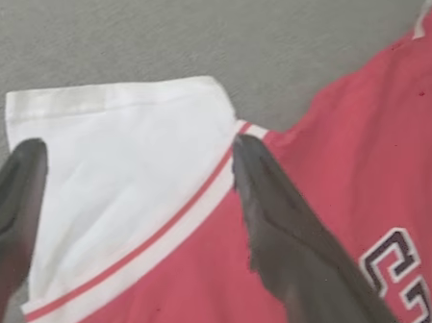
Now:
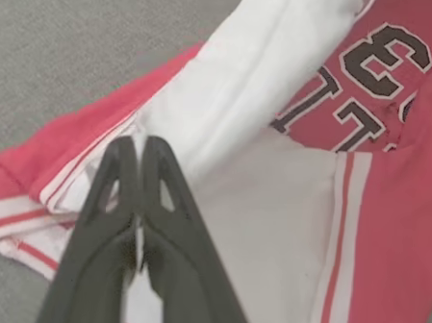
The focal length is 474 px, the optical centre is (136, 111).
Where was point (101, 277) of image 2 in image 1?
on the gripper
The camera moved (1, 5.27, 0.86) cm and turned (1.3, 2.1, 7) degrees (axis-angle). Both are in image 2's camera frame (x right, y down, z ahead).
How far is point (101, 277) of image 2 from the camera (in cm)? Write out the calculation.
In image 1: it moves with the camera, so can't triangulate
Depth ≈ 7.3 cm
